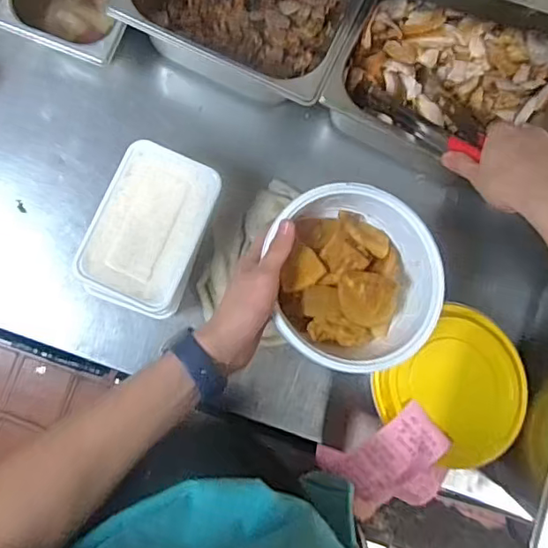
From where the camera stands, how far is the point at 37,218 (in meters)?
0.67

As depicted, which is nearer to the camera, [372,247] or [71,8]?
[372,247]

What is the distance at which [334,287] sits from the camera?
1.832 ft

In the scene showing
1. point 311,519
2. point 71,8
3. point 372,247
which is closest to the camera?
point 311,519

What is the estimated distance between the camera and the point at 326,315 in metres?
0.55

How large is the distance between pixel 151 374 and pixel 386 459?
32.4cm

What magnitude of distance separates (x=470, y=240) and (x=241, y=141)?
323mm

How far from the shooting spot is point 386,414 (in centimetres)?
66.5

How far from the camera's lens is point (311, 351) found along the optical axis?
54.3 cm

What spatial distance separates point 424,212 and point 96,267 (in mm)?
427

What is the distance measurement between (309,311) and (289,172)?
0.24 m

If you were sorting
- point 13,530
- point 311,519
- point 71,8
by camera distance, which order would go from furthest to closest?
point 71,8 > point 311,519 > point 13,530

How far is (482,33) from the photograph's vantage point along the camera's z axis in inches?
25.92

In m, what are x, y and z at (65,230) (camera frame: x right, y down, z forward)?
(-0.272, -0.060, 0.681)

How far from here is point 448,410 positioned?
2.203 feet

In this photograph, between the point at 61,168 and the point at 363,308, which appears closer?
the point at 363,308

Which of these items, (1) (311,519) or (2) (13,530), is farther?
(1) (311,519)

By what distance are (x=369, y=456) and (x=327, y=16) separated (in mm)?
549

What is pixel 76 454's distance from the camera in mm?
429

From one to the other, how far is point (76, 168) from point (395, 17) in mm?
463

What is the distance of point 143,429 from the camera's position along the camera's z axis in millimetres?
456

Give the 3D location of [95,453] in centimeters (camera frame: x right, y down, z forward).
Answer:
(-13.7, 12.7, 43.6)

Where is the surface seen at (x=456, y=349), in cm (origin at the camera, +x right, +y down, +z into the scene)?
(19.8, 7.2, 66.6)
